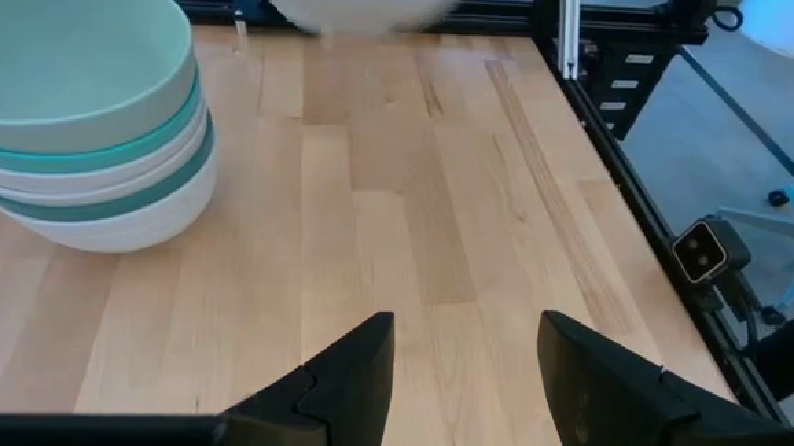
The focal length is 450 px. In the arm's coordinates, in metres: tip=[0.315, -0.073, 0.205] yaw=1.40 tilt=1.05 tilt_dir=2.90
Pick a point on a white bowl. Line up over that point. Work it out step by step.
White bowl: at (105, 194)
Going straight down, the gripper lands: below the picture
Offset right in the picture ≈ -0.189 m
Offset up in the picture ≈ 0.138 m
Picture right, in the arm's axes = (cos(yaw), sin(yaw)) = (cos(1.40), sin(1.40)) = (0.170, 0.985)
Picture up, in the arm's axes = (-sin(yaw), cos(yaw)) = (-0.985, 0.170)
Move = offset right × picture right + offset up × picture up = -0.189 × (0.170, 0.985) + 0.138 × (-0.985, 0.170) = (-0.168, -0.163) m
Goal = tip + move = (0.315, -0.073) + (-0.168, -0.163) = (0.147, -0.236) m
Length of the move = √((-0.168)² + (-0.163)²) = 0.234 m
Lined up to begin with (within 0.02 m)? 0.234 ≥ 0.02, so no
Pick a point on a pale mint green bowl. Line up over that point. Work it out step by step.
Pale mint green bowl: at (88, 61)
Going straight down, the gripper lands: below the picture
Offset right in the picture ≈ -0.240 m
Offset up in the picture ≈ 0.246 m
Picture right, in the arm's axes = (cos(yaw), sin(yaw)) = (cos(1.40), sin(1.40)) = (0.170, 0.985)
Picture up, in the arm's axes = (-sin(yaw), cos(yaw)) = (-0.985, 0.170)
Move = offset right × picture right + offset up × picture up = -0.240 × (0.170, 0.985) + 0.246 × (-0.985, 0.170) = (-0.283, -0.195) m
Goal = tip + move = (0.315, -0.073) + (-0.283, -0.195) = (0.032, -0.268) m
Length of the move = √((-0.283)² + (-0.195)²) = 0.344 m
Lined up to begin with (within 0.02 m)? 0.344 ≥ 0.02, so no
